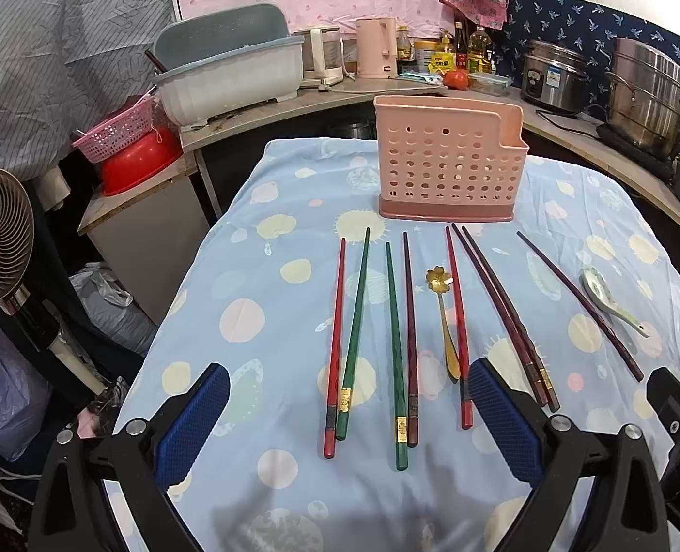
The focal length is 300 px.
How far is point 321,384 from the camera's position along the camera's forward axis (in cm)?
22.5

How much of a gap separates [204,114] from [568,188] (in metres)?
0.818

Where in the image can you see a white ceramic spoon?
(607, 301)

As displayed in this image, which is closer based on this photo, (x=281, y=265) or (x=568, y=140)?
(x=281, y=265)

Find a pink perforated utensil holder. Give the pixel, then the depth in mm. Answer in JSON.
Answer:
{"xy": [448, 164], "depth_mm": 308}

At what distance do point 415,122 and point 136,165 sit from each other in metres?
0.732

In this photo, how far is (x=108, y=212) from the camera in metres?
0.571

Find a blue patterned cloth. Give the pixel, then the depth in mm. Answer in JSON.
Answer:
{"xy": [273, 261], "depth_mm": 330}

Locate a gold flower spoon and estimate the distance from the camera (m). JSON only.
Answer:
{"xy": [444, 314], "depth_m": 0.262}

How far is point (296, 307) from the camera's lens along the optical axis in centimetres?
28.2

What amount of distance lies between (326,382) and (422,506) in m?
0.122

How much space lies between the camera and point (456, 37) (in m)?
0.921

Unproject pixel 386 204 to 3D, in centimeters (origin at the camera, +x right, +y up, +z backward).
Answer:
(5.9, 9.1, -36.9)

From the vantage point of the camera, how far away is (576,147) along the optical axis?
0.505 meters

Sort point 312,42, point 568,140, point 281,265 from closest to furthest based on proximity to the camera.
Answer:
1. point 281,265
2. point 568,140
3. point 312,42

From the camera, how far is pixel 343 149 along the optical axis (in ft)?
1.629

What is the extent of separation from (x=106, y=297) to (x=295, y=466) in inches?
33.05

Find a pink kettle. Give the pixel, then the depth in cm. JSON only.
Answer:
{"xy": [378, 46], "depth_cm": 80.7}

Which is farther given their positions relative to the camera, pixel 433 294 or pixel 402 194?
pixel 402 194

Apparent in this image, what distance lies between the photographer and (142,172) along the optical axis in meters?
0.642

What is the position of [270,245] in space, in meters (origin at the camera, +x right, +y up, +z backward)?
(-0.084, 0.037, -0.352)

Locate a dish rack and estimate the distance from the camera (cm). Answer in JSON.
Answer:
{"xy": [229, 77], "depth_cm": 57.8}

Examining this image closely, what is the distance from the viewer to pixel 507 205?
33.9cm
